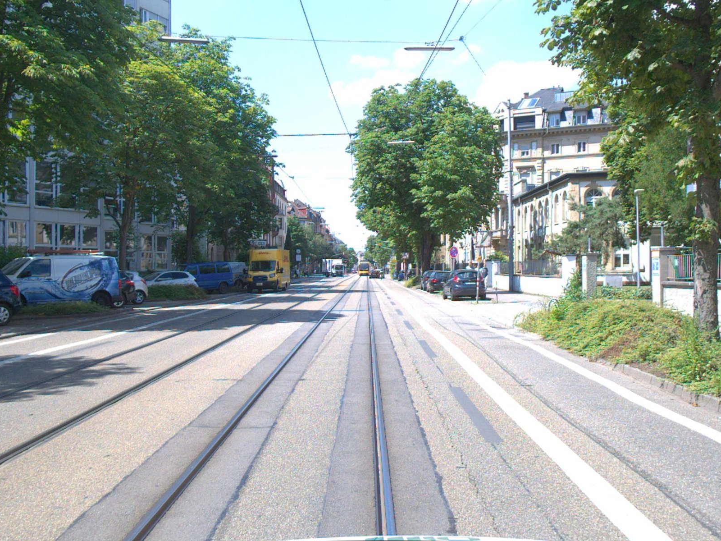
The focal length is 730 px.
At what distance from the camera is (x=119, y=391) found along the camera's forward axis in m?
9.03

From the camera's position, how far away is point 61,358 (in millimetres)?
12509

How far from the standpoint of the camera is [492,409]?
7.90 m

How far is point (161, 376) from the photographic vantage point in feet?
34.4

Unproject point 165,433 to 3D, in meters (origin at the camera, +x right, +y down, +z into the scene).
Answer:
(-1.78, 1.42, 6.73)

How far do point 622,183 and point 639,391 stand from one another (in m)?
36.9

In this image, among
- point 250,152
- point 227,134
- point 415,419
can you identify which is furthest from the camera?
point 250,152

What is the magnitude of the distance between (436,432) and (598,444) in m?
1.45

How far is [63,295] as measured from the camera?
25.3 m

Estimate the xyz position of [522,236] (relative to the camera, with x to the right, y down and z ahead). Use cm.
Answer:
(1556, -314, 6951)

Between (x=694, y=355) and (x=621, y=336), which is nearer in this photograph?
(x=694, y=355)

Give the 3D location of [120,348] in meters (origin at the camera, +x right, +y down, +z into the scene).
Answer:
(-4.59, 1.42, 14.11)

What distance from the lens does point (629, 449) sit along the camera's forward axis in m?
6.21

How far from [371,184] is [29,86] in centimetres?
3780

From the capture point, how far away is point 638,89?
39.1 feet

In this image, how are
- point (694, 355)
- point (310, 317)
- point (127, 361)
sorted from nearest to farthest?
point (694, 355)
point (127, 361)
point (310, 317)

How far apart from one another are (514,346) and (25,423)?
9376 millimetres

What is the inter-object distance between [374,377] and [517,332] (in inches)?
357

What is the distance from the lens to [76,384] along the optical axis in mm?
9654

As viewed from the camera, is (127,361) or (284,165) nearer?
(127,361)

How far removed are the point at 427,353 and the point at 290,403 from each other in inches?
204

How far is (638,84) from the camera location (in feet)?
39.2
